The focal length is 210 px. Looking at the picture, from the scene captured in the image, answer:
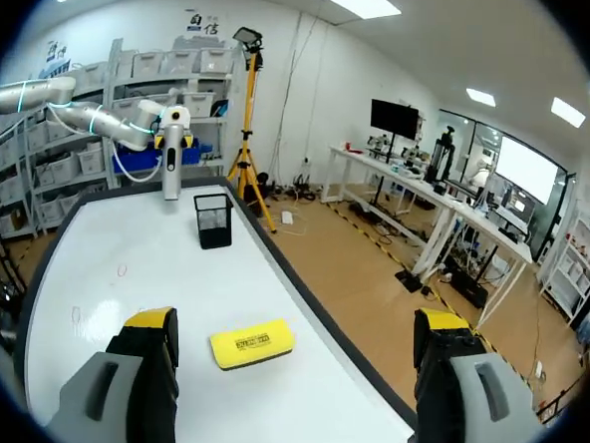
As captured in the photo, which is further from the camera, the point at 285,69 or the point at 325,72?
the point at 325,72

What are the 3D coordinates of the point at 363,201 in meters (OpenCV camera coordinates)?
(0.871, -0.261, 2.578)

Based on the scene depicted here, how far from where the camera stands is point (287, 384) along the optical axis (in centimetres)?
21.3

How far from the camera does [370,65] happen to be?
2.64 m

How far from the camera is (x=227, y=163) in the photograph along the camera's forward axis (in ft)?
7.63

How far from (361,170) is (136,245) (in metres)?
3.65

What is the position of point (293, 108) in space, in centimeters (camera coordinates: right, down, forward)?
(-2.1, -148.0, 247.3)

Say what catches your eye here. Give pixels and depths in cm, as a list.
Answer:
- eraser (252,345): 23.5 cm

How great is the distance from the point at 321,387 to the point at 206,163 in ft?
6.41

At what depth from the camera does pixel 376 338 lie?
3.580ft

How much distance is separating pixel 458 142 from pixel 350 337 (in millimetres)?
5292

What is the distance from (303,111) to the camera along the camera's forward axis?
2565 millimetres

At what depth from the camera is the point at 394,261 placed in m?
1.82

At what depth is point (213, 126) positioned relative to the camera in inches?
80.05

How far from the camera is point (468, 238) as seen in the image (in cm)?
207.8

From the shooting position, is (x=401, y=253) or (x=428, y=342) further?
(x=401, y=253)

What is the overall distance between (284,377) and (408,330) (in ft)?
4.32

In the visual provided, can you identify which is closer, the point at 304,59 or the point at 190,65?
the point at 190,65
